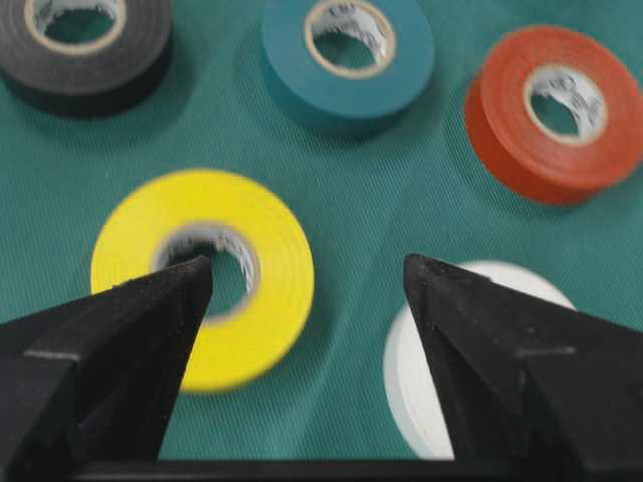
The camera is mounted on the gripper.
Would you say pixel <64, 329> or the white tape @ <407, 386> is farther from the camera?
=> white tape @ <407, 386>
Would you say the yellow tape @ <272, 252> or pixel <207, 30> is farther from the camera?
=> pixel <207, 30>
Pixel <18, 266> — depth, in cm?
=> 22.8
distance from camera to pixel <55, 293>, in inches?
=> 8.9
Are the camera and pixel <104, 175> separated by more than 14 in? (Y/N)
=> N.
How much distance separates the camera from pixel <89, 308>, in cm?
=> 10.9
